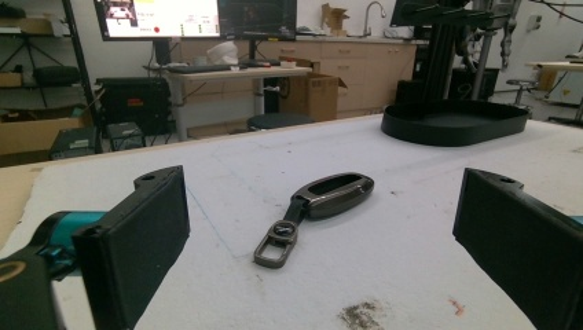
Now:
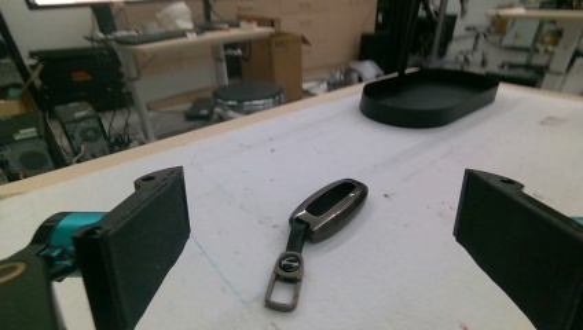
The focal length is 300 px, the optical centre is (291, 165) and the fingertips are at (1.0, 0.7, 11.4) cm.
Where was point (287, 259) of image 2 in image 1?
[282, 225]
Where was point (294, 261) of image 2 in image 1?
[288, 227]
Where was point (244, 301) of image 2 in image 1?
[234, 256]
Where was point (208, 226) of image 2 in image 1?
[215, 199]
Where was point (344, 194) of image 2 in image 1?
[347, 182]
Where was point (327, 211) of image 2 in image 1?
[328, 192]
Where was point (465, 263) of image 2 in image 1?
[464, 251]
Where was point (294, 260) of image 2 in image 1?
[288, 226]
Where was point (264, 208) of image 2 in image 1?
[271, 191]
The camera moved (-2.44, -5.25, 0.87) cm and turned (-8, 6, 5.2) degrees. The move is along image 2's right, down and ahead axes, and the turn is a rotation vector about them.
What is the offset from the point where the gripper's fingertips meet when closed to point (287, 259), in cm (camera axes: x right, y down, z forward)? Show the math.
Same point in image 1: (282, 225)
Lens distortion: small
With the camera's turn undone = (282, 225) rotated by (8, -6, -5.2) degrees = (254, 185)
Parallax in y = 185 - 259 = -74 px
Pixels from centre = 185 - 165 = 20 px
Depth = (focal length × move down - pixels from centre × move ahead) / parallax = (300 × (-5.25) - 20 × 0.87) / (-74) = (-1575 - 17.4) / (-74) = -1592.4 / (-74) = 21.5 cm
Right of the camera = (x - centre x) × depth / focal length = (287 - 291) × 21.5 / 300 = -0.3 cm
Down from the camera = (y - centre y) × depth / focal length = (259 - 165) × 21.5 / 300 = 6.7 cm
From the fingertips = (right, down, depth) - fingertips = (-0.3, 6.7, 21.5) - (1.0, 0.7, 11.4) = (-1.3, 6.0, 10.1) cm
Between the fingers? no
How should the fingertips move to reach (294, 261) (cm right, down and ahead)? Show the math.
Same point in image 1: (288, 227)
Lens distortion: small
With the camera's turn undone = (288, 227) rotated by (8, -6, -5.2) degrees = (260, 186)
Parallax in y = 186 - 261 = -75 px
Pixels from centre = 186 - 165 = 21 px
Depth = (focal length × move down - pixels from centre × move ahead) / parallax = (300 × (-5.25) - 21 × 0.87) / (-75) = (-1575 - 18.27) / (-75) = -1593.27 / (-75) = 21.2 cm
Right of the camera = (x - centre x) × depth / focal length = (294 - 291) × 21.2 / 300 = 0.2 cm
Down from the camera = (y - centre y) × depth / focal length = (261 - 165) × 21.2 / 300 = 6.8 cm
From the fingertips = (right, down, depth) - fingertips = (0.2, 6.8, 21.2) - (1.0, 0.7, 11.4) = (-0.8, 6.1, 9.8) cm
Between the fingers? no
